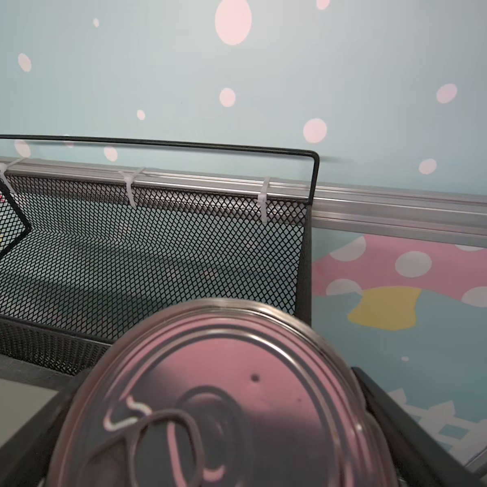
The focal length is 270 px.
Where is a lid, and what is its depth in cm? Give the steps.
Location: (220, 398)
Edge pixels: (78, 392), (360, 392)
Size in the image = 360 - 78 = 282 px
Real size ≈ 8.1 cm
Distance = focal length · real size / size in the image = 270 · 8.1 / 282 = 7.8 cm
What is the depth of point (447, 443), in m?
0.41
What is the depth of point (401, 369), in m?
0.36
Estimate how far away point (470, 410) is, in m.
0.36
